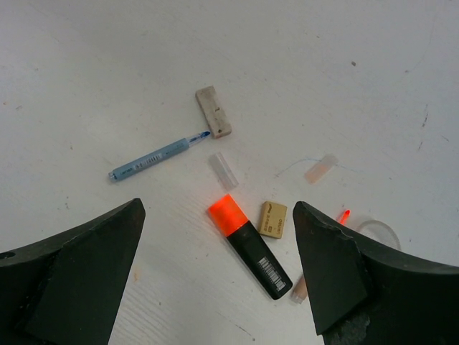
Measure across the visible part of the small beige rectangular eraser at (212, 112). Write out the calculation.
Actual size ~ 1.9 cm
Edge pixels: (204, 116), (221, 108)
Apparent size = sqrt((221 - 204)**2 + (116 - 108)**2) = 19 px
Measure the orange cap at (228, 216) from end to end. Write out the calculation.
Actual size ~ 3.2 cm
Edge pixels: (217, 202), (238, 229)
Apparent size = sqrt((238 - 217)**2 + (229 - 202)**2) = 34 px
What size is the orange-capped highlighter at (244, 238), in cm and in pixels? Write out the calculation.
Actual size ~ 10.3 cm
Edge pixels: (217, 202), (285, 292)
Apparent size = sqrt((285 - 217)**2 + (292 - 202)**2) = 113 px
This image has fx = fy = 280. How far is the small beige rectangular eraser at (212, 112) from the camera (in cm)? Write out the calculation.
Depth = focal length * actual size / apparent size = 280 * 1.9 / 19 = 28.0 cm
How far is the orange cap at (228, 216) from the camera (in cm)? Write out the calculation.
Depth = focal length * actual size / apparent size = 280 * 3.2 / 34 = 26.4 cm
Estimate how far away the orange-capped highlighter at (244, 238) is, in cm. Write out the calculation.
Depth = focal length * actual size / apparent size = 280 * 10.3 / 113 = 25.5 cm
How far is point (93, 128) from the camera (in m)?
0.279
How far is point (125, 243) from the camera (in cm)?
12.6
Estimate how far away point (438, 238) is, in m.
0.302
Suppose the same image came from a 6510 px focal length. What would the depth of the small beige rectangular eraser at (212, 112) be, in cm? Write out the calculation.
Depth = focal length * actual size / apparent size = 6510 * 1.9 / 19 = 651.0 cm
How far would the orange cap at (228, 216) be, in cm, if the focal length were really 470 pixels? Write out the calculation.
Depth = focal length * actual size / apparent size = 470 * 3.2 / 34 = 44.2 cm
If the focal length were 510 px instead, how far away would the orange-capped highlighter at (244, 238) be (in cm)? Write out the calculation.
Depth = focal length * actual size / apparent size = 510 * 10.3 / 113 = 46.5 cm
